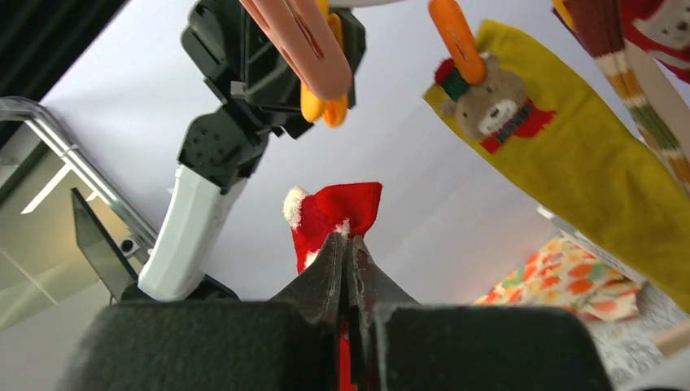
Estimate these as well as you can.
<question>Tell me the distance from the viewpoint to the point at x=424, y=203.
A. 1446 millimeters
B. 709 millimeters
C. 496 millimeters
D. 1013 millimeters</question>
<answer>B</answer>
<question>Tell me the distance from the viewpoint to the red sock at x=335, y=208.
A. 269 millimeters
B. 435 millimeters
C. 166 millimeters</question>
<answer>C</answer>
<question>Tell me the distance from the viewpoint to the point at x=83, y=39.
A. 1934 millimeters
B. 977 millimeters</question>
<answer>A</answer>
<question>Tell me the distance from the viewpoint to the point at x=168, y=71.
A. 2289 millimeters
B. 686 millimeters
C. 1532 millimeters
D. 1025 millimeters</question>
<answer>B</answer>
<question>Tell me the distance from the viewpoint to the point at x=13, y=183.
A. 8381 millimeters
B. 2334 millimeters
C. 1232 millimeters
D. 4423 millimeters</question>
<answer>B</answer>
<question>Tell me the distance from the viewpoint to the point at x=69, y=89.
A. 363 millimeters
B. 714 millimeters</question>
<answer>B</answer>
